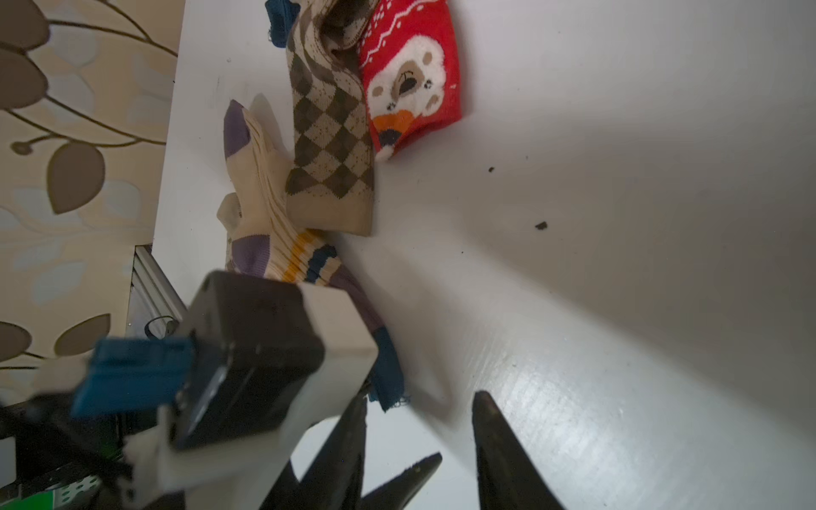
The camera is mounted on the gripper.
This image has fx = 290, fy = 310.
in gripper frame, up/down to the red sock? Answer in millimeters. 110 millimetres up
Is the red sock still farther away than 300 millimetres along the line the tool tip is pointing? No
